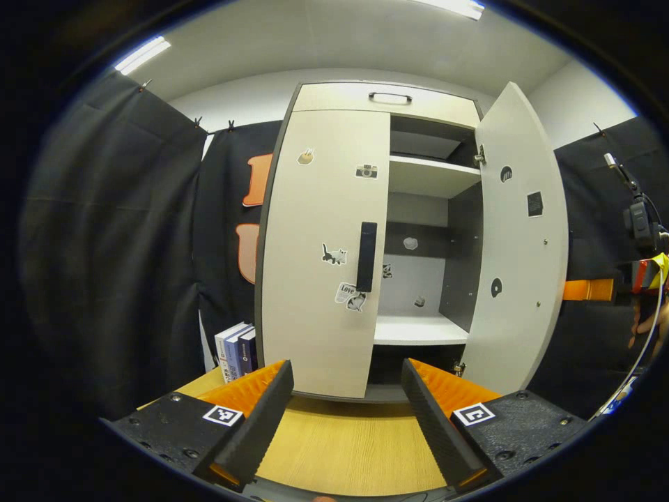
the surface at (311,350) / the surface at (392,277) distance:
40.7 centimetres
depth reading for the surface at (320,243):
46.3 centimetres
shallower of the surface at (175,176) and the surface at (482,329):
The surface at (482,329)
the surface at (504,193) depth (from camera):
33.4 centimetres
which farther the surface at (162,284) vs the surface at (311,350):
The surface at (162,284)
